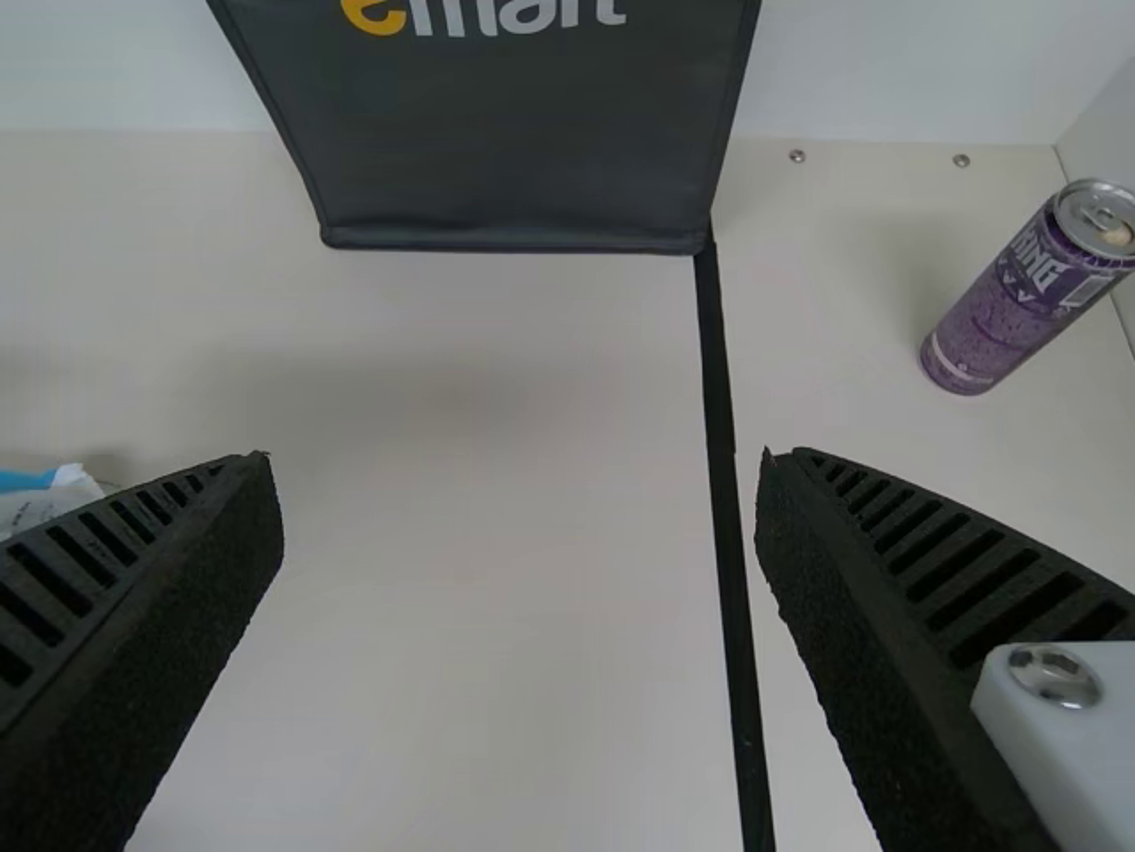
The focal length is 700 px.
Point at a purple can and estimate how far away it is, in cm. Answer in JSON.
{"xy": [1073, 249], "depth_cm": 36.3}
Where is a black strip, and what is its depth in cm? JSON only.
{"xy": [738, 673], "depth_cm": 41.1}
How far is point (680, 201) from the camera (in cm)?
50.0
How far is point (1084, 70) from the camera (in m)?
0.54
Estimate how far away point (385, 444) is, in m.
0.47
